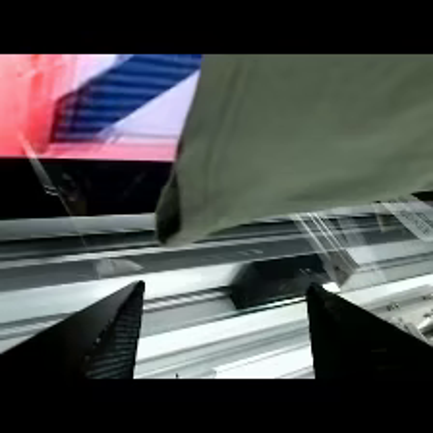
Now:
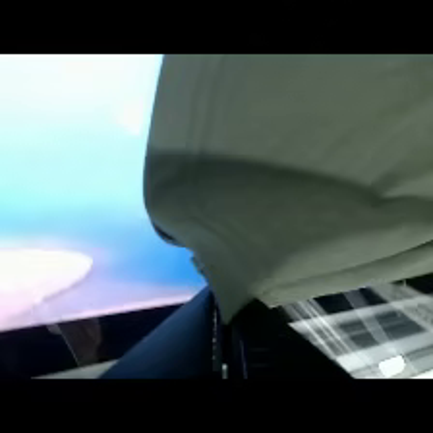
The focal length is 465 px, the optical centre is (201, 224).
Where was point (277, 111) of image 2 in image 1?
out of view
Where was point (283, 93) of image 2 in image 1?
out of view
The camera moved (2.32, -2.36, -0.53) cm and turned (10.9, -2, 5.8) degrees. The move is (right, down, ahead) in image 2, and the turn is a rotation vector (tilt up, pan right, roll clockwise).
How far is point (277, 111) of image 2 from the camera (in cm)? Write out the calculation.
In image 1: out of view, so can't triangulate
Depth ~ 18.7 cm
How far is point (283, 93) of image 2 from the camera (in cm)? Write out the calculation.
In image 1: out of view, so can't triangulate
Depth ~ 18.3 cm
